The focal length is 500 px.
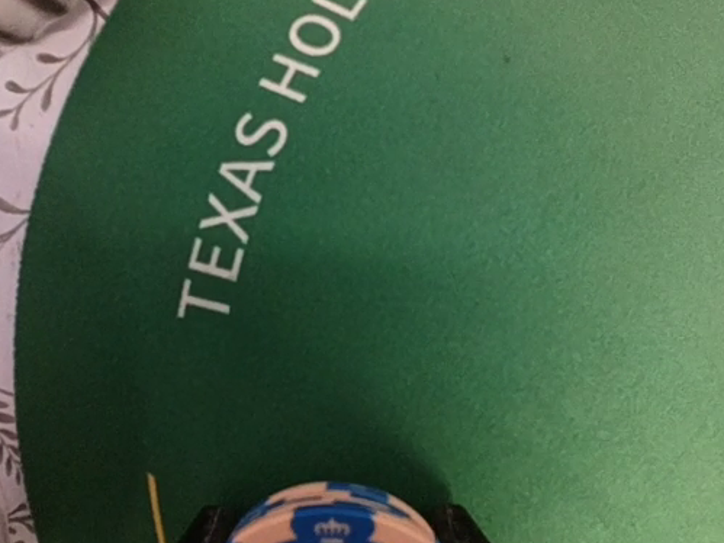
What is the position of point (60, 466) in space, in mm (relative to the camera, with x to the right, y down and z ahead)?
(-69, 45, 94)

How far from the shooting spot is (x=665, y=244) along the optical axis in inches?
3.69

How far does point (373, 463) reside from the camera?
94mm

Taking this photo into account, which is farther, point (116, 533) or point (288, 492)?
point (116, 533)

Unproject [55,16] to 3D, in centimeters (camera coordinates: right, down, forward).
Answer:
(-6.4, -5.5, 8.1)

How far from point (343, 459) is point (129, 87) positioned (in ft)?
0.296

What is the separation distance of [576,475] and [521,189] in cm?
6.1

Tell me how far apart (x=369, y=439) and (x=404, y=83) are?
0.071 meters

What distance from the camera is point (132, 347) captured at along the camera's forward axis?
0.094 metres

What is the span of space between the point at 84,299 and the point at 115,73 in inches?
1.98

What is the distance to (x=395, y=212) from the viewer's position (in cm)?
9.4

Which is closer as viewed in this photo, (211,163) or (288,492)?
(288,492)

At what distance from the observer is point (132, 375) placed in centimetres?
9.4

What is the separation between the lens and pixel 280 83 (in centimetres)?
9.4

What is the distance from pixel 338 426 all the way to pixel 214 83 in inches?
2.90

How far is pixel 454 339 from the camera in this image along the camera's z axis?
3.69 inches

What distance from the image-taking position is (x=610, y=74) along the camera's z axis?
9.4cm

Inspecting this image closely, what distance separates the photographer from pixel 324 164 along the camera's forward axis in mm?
94

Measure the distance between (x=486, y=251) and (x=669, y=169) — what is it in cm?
4.8

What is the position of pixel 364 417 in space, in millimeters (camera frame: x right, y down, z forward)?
(1, 28, 94)
